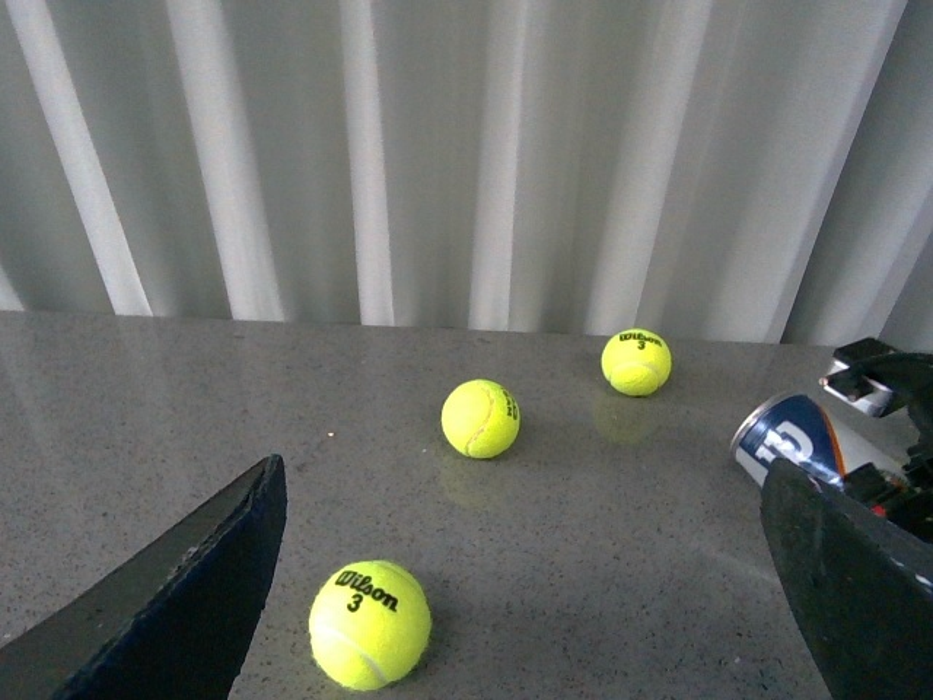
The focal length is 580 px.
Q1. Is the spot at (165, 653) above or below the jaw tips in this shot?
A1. below

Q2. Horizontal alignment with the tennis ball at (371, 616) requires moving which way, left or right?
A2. left

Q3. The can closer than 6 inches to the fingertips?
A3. no

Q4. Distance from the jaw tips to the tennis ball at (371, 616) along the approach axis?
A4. 4.8 inches

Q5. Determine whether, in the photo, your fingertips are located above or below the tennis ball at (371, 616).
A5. above

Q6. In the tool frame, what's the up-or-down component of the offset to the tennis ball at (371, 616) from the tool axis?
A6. 8.0 inches down

